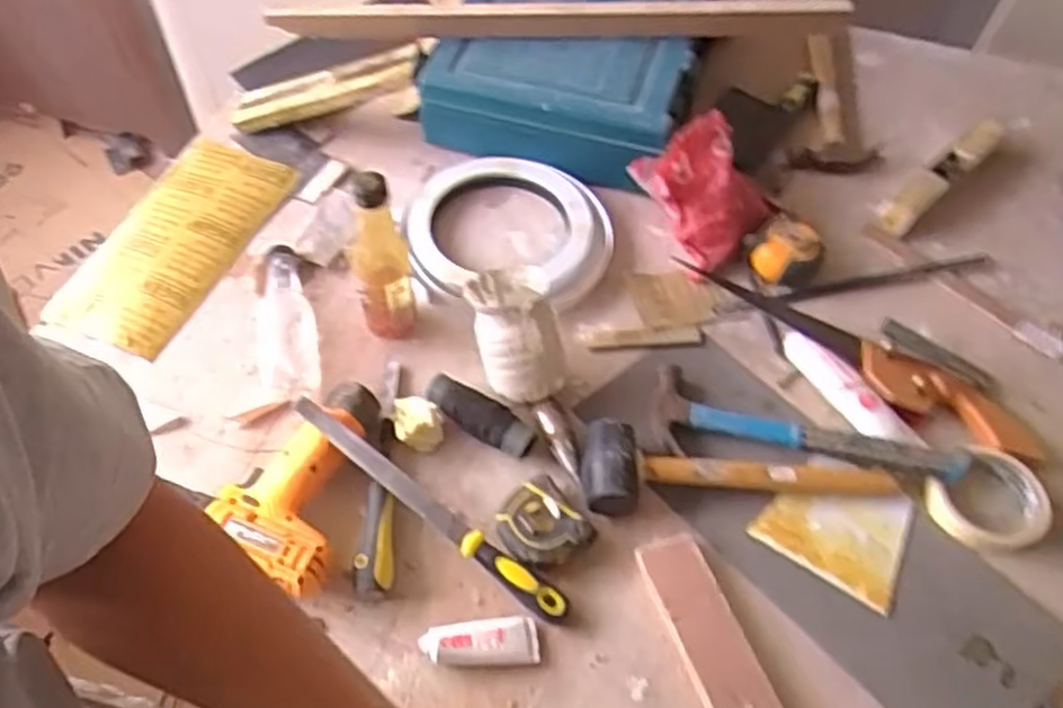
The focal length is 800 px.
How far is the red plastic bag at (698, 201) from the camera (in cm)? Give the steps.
Edge pixels: (672, 136), (737, 255)
True size across the line of sight ≈ 14.7 cm
Size in pixels = √((737 − 672)² + (255 − 136)²) = 136 px
Depth = focal length × true size ÷ size in pixels = 800 × 14.7 ÷ 136 = 86.5 cm
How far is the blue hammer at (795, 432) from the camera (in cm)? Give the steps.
Edge pixels: (660, 392), (960, 480)
True size across the line of sight ≈ 29.0 cm
Size in pixels = √((960 − 660)² + (480 − 392)²) = 313 px
Depth = focal length × true size ÷ size in pixels = 800 × 29.0 ÷ 313 = 74.1 cm
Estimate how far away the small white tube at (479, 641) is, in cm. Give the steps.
Edge pixels: (419, 646), (539, 640)
True size across the line of sight ≈ 10.0 cm
Size in pixels = √((539 − 419)² + (646 − 640)²) = 120 px
Depth = focal length × true size ÷ size in pixels = 800 × 10.0 ÷ 120 = 66.7 cm
